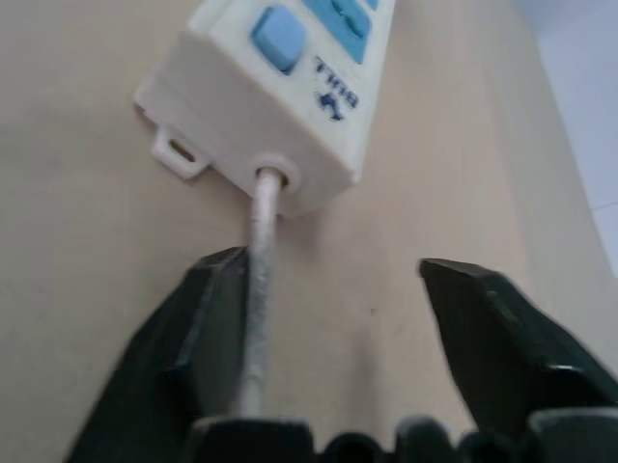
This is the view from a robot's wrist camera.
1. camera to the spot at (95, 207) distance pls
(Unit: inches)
3.7
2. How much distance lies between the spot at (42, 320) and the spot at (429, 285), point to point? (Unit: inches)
3.6
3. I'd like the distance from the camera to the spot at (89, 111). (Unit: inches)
3.9
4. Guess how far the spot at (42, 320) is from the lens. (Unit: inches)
3.1
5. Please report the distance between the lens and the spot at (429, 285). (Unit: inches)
4.0
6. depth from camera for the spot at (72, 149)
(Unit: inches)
3.7
